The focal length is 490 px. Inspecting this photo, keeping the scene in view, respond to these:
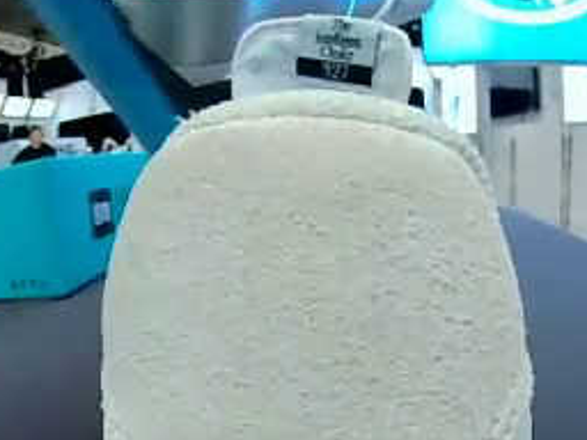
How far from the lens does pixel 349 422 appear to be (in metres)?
0.048

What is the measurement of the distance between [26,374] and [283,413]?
11.42 inches

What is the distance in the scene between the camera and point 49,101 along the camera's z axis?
21.409ft

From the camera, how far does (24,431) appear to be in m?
0.200

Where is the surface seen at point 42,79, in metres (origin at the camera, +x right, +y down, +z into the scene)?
(-3.774, -2.319, 6.499)

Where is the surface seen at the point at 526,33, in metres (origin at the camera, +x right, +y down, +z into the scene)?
(0.695, -0.621, 1.319)

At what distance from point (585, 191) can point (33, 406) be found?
15.458 feet

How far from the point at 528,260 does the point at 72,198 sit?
50.2 cm

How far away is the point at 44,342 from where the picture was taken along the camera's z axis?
0.325 metres

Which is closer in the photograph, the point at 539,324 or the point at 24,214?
the point at 539,324

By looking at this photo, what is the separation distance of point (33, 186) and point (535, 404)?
454 mm

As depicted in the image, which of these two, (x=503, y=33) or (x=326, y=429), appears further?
(x=503, y=33)

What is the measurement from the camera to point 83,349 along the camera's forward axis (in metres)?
0.310

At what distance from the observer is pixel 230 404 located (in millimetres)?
50

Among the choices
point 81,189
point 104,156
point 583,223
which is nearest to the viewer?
point 81,189

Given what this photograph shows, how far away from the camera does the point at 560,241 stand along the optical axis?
616 mm

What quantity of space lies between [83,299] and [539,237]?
0.607 meters

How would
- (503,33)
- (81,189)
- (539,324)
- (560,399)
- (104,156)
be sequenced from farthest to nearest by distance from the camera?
(503,33) > (104,156) > (81,189) > (539,324) > (560,399)

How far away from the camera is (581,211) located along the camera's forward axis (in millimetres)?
4042

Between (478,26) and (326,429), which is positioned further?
(478,26)

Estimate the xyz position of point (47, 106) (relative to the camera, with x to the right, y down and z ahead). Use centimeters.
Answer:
(-368.9, -188.0, 657.1)

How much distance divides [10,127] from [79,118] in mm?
1054

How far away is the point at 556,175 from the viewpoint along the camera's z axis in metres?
4.379
